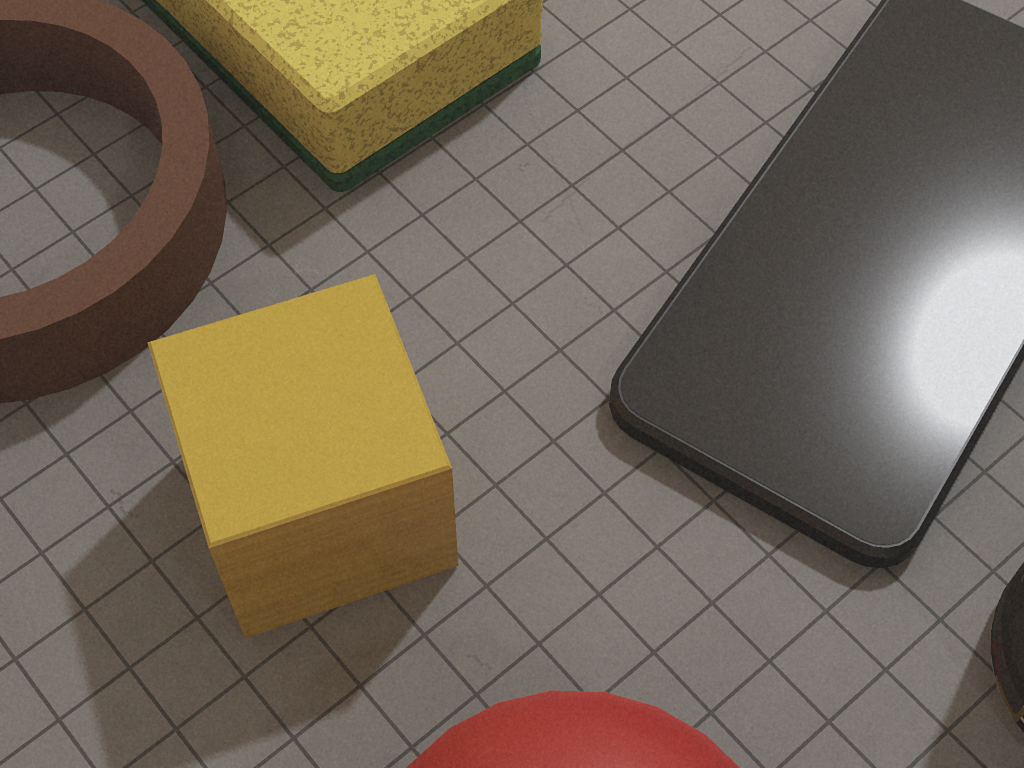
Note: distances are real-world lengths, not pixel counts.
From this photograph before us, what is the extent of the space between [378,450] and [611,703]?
0.206 feet

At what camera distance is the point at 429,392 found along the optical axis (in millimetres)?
326

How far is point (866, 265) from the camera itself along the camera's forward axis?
1.092 ft

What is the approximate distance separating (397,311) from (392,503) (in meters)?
0.075

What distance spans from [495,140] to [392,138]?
26mm

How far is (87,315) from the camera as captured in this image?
0.309 meters

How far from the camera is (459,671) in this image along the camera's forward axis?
29.5 centimetres

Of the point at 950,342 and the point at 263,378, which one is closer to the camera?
the point at 263,378

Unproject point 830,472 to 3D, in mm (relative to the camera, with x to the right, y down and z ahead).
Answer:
(64, 18, 308)

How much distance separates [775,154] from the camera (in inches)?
13.73

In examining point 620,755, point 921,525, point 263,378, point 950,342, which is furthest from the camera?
point 950,342

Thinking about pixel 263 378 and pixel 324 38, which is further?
pixel 324 38

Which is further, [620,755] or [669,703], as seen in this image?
[669,703]

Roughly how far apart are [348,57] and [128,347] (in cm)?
7.8

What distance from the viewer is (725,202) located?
35.1 centimetres

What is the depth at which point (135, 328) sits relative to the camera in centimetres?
32.3

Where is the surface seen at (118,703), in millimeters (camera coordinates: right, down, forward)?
(-75, 61, 291)

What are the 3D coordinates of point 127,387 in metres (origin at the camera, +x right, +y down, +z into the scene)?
(-0.082, 0.001, 0.326)

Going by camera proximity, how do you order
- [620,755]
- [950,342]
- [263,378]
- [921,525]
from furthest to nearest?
[950,342] > [921,525] > [263,378] > [620,755]

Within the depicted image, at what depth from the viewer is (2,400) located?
0.323 m

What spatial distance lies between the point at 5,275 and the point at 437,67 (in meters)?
0.106

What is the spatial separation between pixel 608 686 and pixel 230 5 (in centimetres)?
16.9

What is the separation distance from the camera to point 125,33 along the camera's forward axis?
344 mm
